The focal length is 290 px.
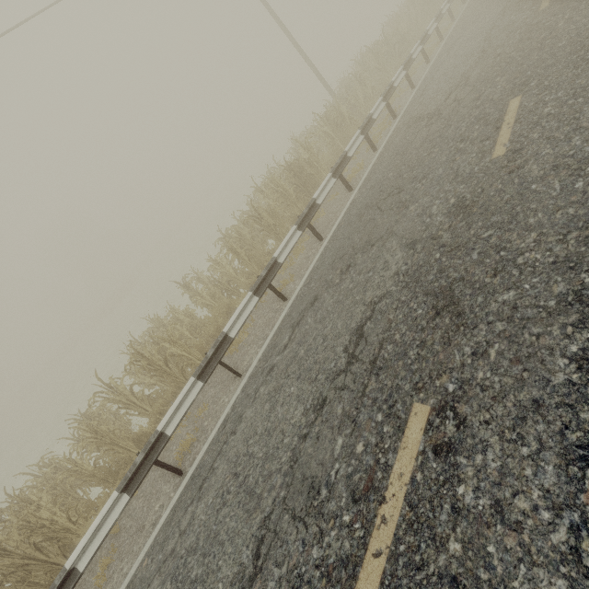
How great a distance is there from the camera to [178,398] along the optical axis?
205 inches

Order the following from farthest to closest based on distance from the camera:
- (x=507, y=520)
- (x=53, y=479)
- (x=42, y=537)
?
(x=53, y=479) → (x=42, y=537) → (x=507, y=520)

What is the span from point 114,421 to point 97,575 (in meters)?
4.01

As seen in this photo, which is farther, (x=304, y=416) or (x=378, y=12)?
(x=378, y=12)

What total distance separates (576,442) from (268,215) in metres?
8.11

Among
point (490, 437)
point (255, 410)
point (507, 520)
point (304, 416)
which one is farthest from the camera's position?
point (255, 410)

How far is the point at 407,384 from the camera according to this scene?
3.15 meters

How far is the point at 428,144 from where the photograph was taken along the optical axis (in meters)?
6.55

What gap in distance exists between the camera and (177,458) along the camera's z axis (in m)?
5.60

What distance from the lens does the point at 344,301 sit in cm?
495

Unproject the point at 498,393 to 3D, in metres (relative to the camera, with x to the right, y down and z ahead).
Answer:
(1.74, 0.85, 2.52)

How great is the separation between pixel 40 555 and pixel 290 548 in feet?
19.1

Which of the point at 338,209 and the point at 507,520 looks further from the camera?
the point at 338,209

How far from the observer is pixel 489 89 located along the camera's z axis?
6.21 meters

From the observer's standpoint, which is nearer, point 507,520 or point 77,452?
point 507,520

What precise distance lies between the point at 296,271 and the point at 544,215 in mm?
5187

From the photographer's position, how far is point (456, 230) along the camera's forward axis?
414cm

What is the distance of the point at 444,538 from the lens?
2.15 m

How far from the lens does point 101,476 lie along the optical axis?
22.1 ft

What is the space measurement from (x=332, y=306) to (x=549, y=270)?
9.62ft

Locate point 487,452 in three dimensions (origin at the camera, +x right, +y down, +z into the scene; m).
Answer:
(1.51, 1.24, 2.31)
